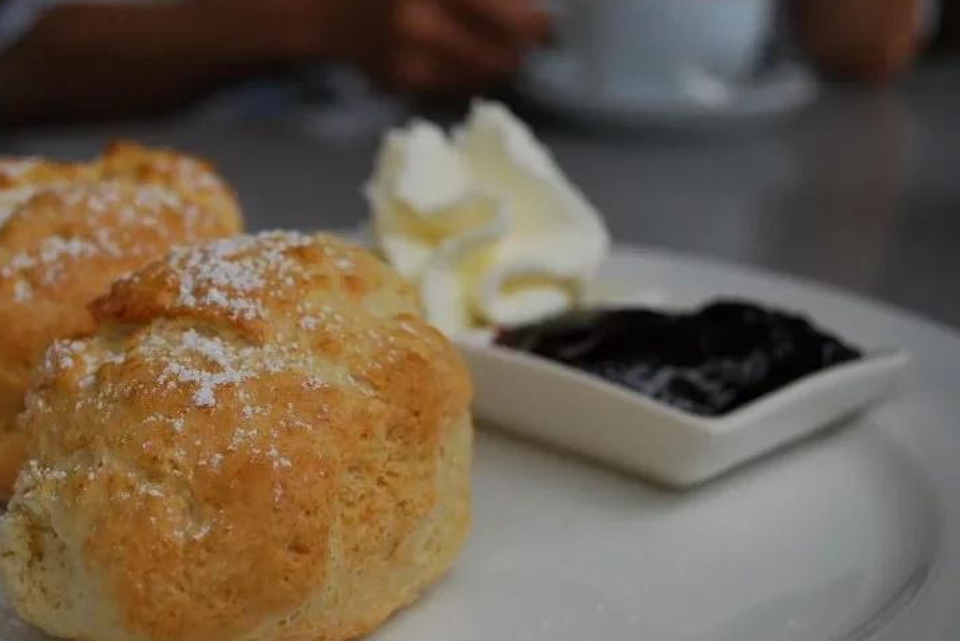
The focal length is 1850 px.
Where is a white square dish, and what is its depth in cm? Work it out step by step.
Pixel: (657, 422)
Opposite edges: (476, 406), (877, 398)
Apparent span = sqrt((877 - 476)^2 + (406 - 398)^2) = 401 px
Physical span: about 9.1 cm
Distance = focal length * physical span / apparent span = 1850 * 9.1 / 401 = 42.0 cm
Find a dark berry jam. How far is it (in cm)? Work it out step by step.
Pixel: (689, 351)
Opposite edges: (496, 340), (860, 356)
Apparent span = sqrt((860 - 496)^2 + (356 - 340)^2) = 364 px
Physical span: about 8.5 cm
Distance = focal length * physical span / apparent span = 1850 * 8.5 / 364 = 43.2 cm
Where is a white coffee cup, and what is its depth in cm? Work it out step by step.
Pixel: (662, 31)
Opposite edges: (558, 34), (772, 26)
Apparent span = sqrt((772 - 558)^2 + (34 - 26)^2) = 214 px
Physical span: about 8.4 cm
Distance = focal length * physical span / apparent span = 1850 * 8.4 / 214 = 72.6 cm
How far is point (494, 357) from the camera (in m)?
0.434
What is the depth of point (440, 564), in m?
0.372
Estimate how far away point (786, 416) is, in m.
0.415
